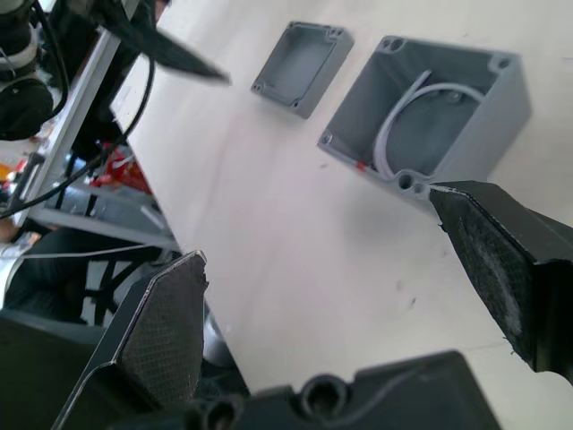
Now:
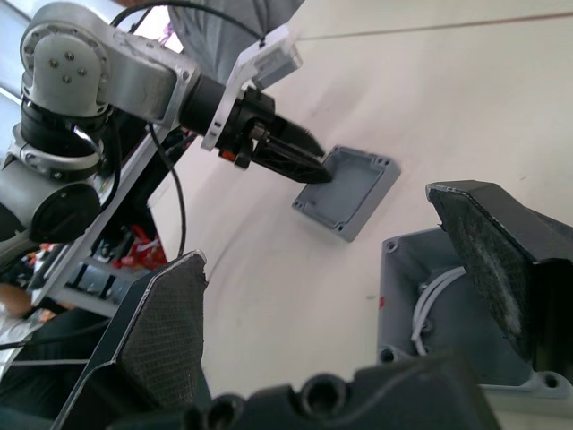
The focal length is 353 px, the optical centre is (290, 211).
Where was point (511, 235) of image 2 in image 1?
on the gripper
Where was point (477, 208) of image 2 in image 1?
on the gripper
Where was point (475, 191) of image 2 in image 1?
on the gripper
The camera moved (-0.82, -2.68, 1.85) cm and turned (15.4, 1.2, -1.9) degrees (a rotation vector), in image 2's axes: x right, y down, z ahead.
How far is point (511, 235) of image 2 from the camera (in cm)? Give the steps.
In image 1: it moves with the camera, so can't triangulate
Depth by eye ≈ 6.5 cm
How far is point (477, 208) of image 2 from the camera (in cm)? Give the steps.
In image 1: it moves with the camera, so can't triangulate
Depth by eye ≈ 7.6 cm
